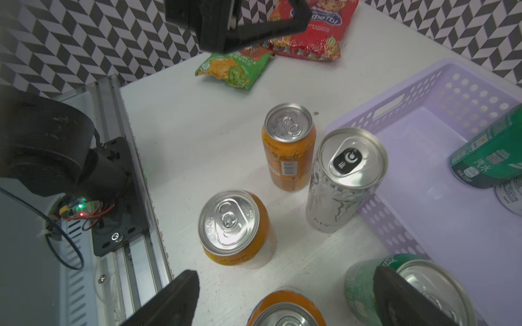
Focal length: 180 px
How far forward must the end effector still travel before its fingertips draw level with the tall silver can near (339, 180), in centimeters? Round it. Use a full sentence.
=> Projected onto the approach axis, the distance from the fingertips to the tall silver can near (339, 180) comes to 6 centimeters.
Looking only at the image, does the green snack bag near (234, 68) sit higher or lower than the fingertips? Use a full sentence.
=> The green snack bag near (234, 68) is higher in the image.
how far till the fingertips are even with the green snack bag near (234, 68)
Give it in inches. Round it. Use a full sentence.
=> Counting only the direction the gripper points, the green snack bag near (234, 68) is ahead of the jaw tips by 14 inches.
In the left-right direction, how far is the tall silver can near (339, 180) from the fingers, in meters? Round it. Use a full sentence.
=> In the left-right direction, the tall silver can near (339, 180) is displaced from the claw by 0.05 meters to the right.
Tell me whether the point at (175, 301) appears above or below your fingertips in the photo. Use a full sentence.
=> The point at (175, 301) appears below the fingertips in the photo.
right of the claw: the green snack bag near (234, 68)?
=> no
